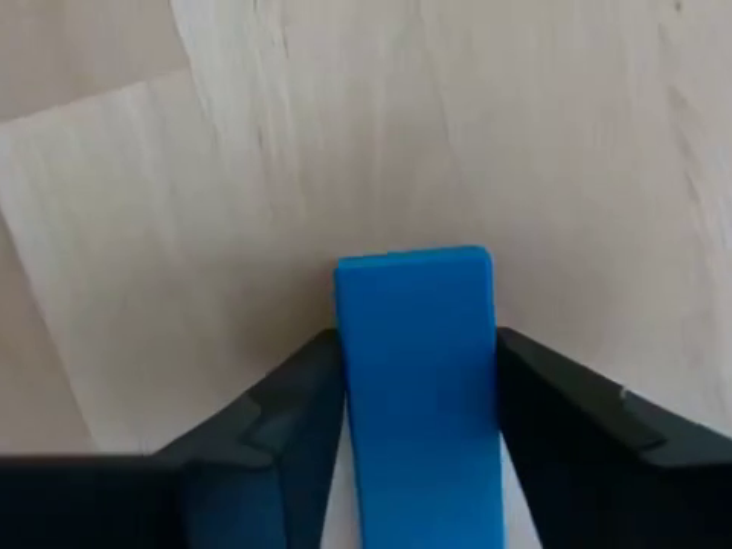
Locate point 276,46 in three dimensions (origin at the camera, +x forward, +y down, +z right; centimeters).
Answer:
(10.1, -4.7, -1.8)

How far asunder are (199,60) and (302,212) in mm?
38

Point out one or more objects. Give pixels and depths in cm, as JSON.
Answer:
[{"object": "blue block", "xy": [417, 388], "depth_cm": 9.6}]

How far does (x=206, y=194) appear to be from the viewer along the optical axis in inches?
4.16

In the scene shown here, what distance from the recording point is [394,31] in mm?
102

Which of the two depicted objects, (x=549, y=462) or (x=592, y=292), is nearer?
(x=549, y=462)

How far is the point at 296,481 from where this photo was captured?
2.63 inches

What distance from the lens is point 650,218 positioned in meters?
0.110

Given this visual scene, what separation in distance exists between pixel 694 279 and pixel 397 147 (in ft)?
0.246

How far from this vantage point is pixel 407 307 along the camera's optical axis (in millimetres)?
94

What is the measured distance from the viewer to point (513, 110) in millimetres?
105

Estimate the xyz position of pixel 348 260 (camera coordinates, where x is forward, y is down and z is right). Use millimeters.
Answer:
(97, -3, -3)

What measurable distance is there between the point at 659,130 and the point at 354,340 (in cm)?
8.1

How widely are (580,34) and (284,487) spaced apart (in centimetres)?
10.4

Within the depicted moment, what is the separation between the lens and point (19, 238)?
0.106m

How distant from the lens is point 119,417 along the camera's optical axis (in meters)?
0.113

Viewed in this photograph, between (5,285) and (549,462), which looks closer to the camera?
(549,462)
